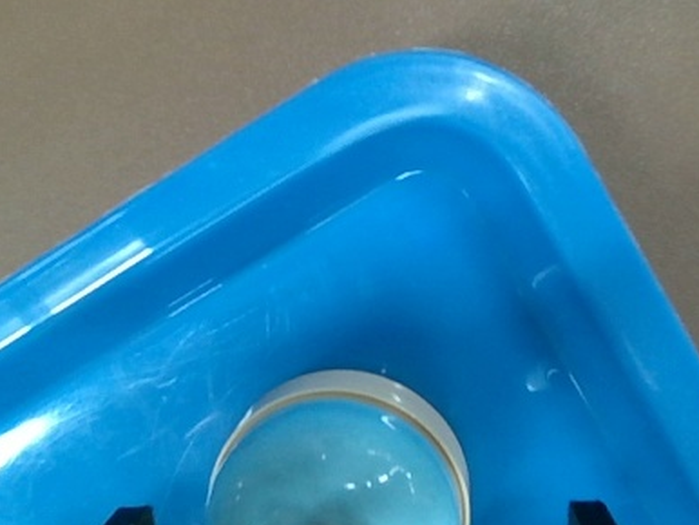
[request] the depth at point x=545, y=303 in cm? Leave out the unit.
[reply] 16.2
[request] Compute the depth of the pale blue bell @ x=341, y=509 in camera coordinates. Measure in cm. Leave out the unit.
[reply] 14.5
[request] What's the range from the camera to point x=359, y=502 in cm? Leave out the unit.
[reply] 14.6
